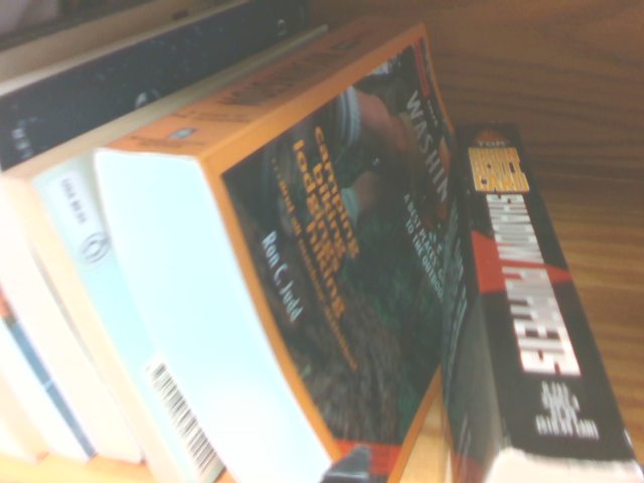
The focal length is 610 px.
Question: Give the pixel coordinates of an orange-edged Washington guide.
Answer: [338, 243]

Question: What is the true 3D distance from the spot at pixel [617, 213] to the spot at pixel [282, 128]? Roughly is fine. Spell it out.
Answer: twenty-six centimetres

